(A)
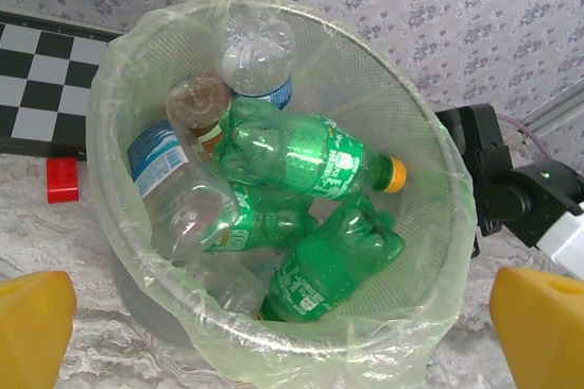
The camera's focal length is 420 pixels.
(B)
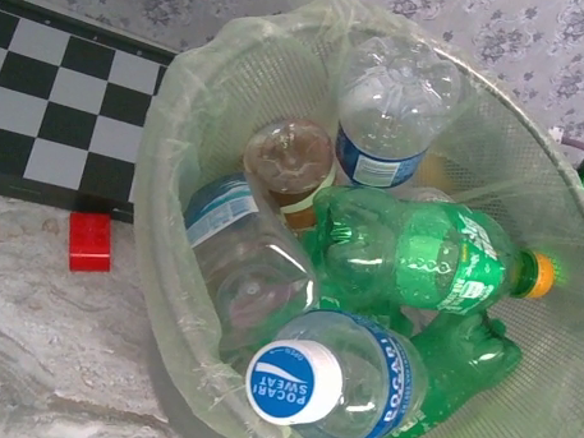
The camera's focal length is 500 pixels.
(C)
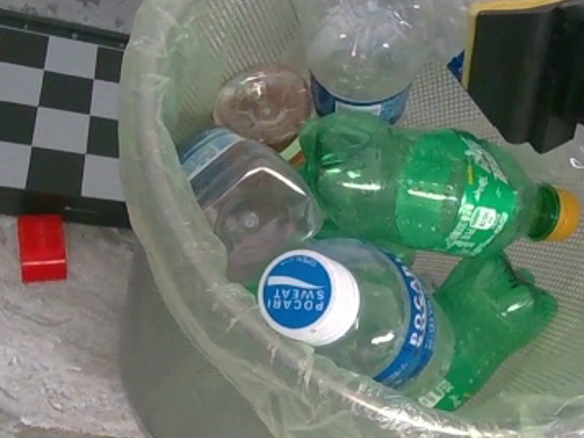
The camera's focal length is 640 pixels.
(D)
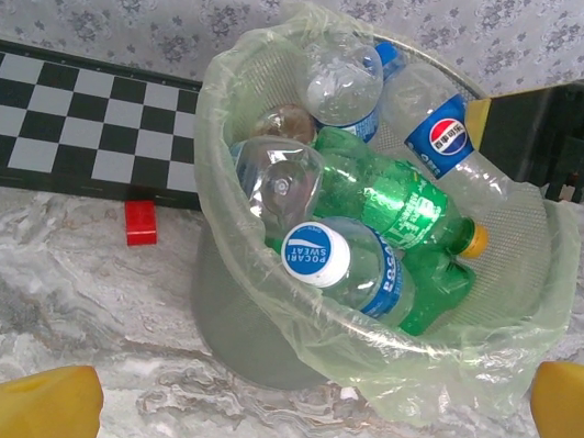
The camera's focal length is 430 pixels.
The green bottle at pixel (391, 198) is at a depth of 30.2 cm.
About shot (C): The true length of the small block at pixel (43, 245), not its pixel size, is 5.2 cm.
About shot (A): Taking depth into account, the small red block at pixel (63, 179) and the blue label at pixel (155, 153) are 25.1 cm apart.
